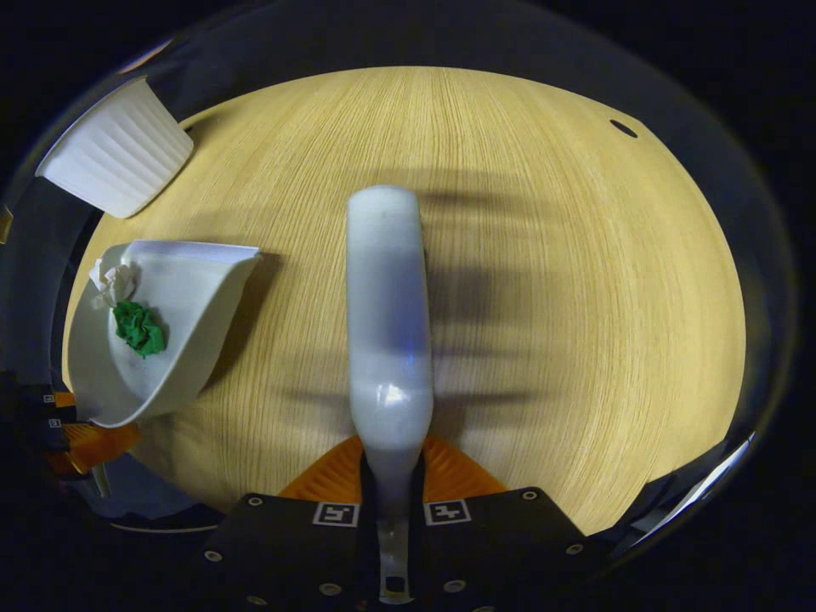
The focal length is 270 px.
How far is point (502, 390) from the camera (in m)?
0.16
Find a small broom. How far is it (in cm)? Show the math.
Pixel: (388, 323)
Opposite edges: (349, 395), (433, 393)
Size in pixels = sqrt((433 - 349)**2 + (395 - 393)**2) = 84 px
Actual size ~ 3.4 cm
Distance = focal length * actual size / size in pixels = 270 * 3.4 / 84 = 10.9 cm
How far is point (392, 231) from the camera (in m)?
0.12
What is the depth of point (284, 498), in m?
0.07
